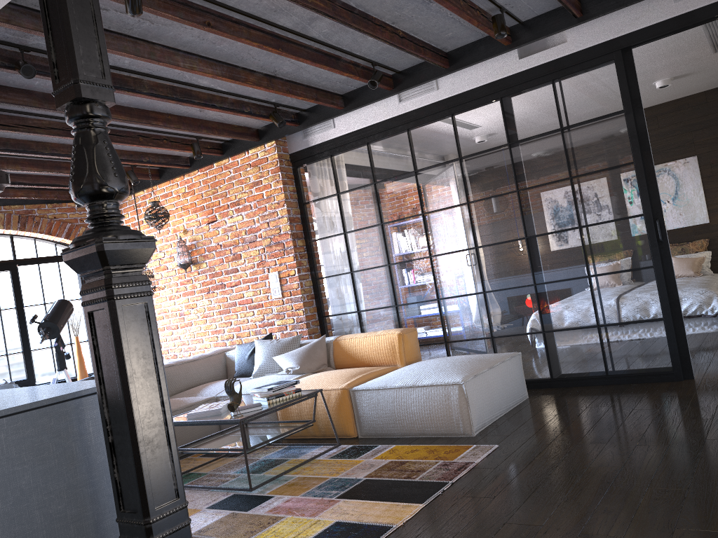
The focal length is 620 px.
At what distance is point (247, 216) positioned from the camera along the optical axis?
6269 millimetres

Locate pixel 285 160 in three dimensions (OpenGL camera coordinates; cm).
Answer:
(-72, 110, -607)

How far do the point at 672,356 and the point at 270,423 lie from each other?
2836mm

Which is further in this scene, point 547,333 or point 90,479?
point 547,333

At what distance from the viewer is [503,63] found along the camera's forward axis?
15.9 ft

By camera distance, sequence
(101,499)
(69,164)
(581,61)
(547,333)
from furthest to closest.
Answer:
(69,164), (547,333), (581,61), (101,499)

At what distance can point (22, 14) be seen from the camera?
10.3 ft

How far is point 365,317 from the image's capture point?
5.79 metres

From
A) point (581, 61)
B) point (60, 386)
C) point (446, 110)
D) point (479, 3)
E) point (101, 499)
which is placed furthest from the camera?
point (446, 110)

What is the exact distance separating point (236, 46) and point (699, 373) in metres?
3.94

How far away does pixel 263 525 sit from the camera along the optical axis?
9.44 ft

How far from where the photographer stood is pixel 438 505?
2768 mm

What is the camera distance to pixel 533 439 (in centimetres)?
353

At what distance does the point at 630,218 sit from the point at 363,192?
230cm

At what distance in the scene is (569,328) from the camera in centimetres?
474

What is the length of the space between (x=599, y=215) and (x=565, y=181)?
36 cm

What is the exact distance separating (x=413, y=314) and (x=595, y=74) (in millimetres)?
2402

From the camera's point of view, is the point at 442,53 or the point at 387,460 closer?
the point at 387,460

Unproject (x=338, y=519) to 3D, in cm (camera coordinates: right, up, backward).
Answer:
(-9, -110, -278)

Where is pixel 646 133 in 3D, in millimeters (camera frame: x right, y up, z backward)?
(2020, 983, -4375)

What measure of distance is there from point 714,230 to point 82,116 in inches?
315

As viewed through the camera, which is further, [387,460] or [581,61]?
[581,61]

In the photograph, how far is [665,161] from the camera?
8072mm
